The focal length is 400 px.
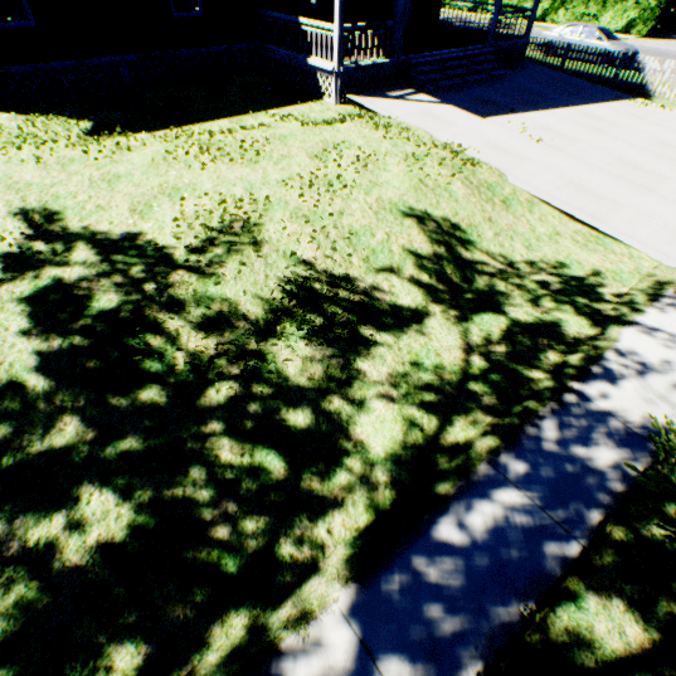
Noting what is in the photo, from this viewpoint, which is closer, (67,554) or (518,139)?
(67,554)

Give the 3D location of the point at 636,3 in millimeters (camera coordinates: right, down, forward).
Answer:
(20527, -23108, 27210)

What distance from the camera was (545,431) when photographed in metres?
5.00

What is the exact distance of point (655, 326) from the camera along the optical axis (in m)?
6.40

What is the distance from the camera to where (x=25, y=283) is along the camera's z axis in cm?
586

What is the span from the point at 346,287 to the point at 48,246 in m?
4.93

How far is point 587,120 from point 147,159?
13.2m

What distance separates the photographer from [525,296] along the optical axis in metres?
7.00

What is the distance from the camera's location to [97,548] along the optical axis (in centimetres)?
396

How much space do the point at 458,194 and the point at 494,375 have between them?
4475 mm

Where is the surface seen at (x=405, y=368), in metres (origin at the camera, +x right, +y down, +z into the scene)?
(0.96, 0.42, 5.75)

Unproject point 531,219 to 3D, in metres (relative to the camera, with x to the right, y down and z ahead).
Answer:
(4.16, -2.56, 8.65)

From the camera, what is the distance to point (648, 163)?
10.9 metres

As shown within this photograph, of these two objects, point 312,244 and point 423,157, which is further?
point 423,157

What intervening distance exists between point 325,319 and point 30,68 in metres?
12.7

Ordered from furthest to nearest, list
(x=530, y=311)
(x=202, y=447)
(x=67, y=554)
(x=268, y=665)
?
(x=530, y=311) > (x=202, y=447) > (x=67, y=554) > (x=268, y=665)

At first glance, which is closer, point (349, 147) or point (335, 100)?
point (349, 147)

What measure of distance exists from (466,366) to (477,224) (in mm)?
3567

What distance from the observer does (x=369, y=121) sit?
10813 mm

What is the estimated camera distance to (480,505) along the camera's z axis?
14.2 feet

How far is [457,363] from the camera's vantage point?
19.2ft

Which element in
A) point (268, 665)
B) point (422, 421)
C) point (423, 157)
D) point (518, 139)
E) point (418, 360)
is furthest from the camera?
point (518, 139)

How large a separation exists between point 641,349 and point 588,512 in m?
3.04
